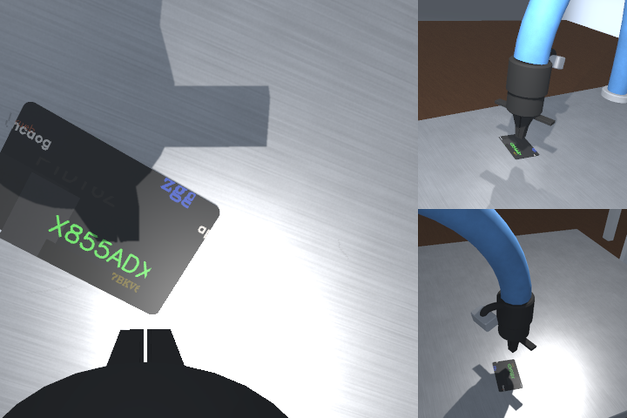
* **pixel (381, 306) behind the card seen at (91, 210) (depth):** 31mm.
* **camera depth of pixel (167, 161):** 166mm.
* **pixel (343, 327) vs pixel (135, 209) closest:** Pixel (135, 209).
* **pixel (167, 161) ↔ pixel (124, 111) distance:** 25mm.
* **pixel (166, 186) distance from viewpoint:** 167mm.
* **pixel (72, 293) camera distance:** 173mm.
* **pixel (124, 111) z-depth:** 158mm.
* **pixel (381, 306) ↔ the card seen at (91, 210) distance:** 130mm.
